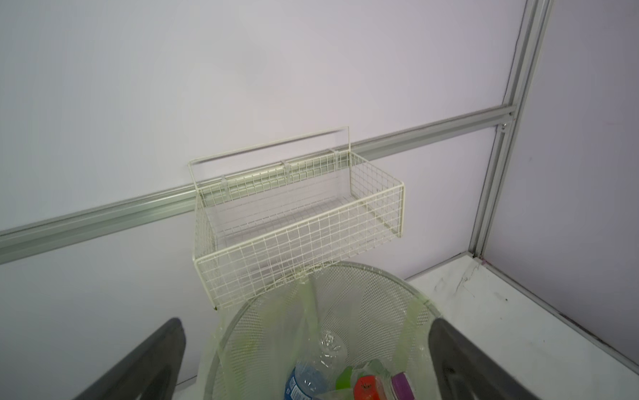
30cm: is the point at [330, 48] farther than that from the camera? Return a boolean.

True

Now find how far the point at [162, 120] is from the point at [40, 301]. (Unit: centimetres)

Around 32.6cm

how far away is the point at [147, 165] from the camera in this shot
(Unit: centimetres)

Around 33.5cm

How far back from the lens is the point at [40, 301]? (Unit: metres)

Around 0.352m

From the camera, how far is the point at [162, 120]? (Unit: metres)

Around 0.321m

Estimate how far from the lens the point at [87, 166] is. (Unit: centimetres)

Around 30.8cm

